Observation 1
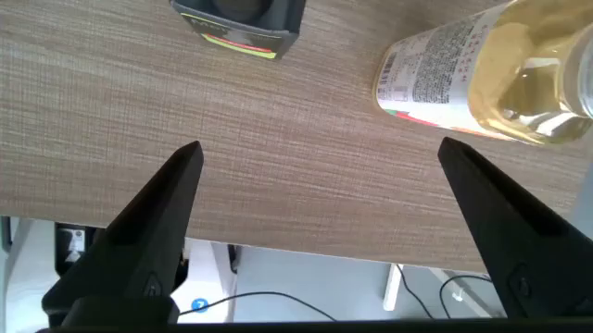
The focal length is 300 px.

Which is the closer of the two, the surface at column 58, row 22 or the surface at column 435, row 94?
surface at column 435, row 94

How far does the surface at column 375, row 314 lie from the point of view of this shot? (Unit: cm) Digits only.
118.6

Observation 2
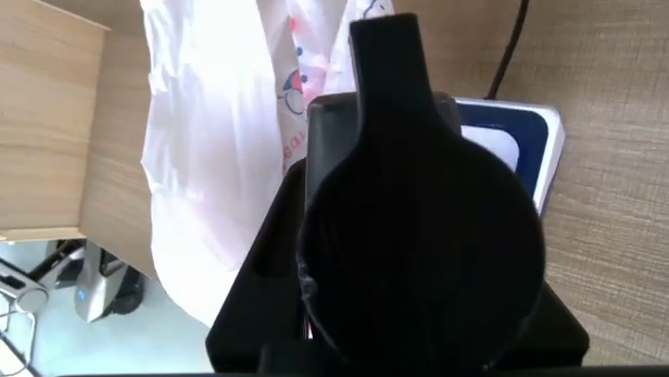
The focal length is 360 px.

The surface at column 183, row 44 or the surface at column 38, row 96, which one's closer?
surface at column 183, row 44

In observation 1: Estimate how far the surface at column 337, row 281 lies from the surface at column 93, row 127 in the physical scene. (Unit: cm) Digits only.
109.0

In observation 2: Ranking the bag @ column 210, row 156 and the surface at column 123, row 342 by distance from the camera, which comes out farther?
surface at column 123, row 342

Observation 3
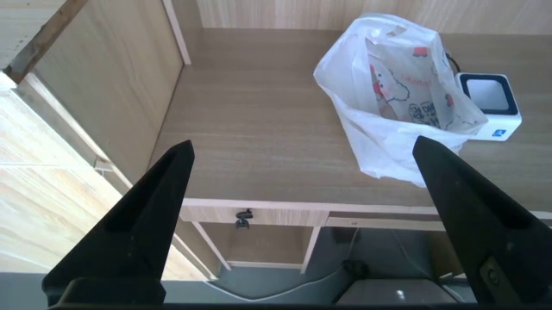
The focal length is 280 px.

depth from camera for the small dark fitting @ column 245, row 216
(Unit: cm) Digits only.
48.5

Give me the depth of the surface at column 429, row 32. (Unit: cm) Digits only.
52.7

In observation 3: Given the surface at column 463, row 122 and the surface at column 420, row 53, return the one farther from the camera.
surface at column 420, row 53

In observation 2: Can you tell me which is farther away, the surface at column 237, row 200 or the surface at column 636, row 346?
surface at column 237, row 200

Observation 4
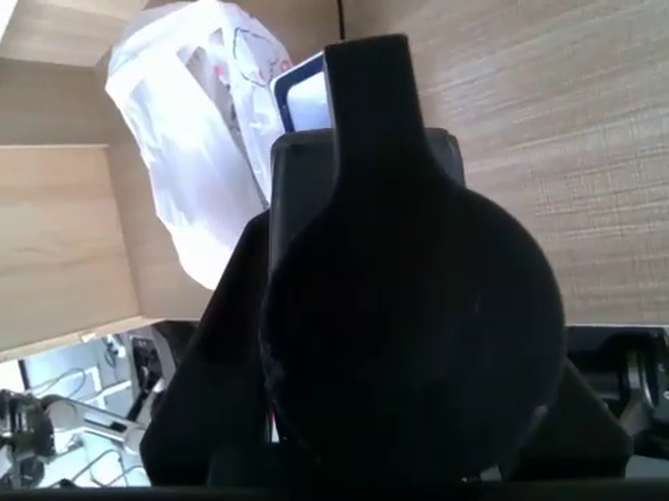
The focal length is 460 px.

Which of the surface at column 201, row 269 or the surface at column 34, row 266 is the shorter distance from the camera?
surface at column 201, row 269

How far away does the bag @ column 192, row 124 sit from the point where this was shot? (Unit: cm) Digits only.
54.4

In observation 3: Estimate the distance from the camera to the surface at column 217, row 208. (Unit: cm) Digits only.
48.3

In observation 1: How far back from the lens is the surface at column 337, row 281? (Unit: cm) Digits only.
115.7

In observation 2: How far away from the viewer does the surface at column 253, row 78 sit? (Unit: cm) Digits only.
32.9

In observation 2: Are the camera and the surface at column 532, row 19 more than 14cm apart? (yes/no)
Yes

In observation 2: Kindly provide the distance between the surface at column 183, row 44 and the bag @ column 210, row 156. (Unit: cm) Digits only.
10.5

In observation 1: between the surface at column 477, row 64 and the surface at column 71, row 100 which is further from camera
surface at column 71, row 100

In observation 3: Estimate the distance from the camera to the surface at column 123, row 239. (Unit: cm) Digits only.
7.8

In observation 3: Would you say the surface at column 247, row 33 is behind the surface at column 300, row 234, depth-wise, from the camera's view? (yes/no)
No

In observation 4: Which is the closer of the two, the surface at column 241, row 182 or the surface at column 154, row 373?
surface at column 241, row 182

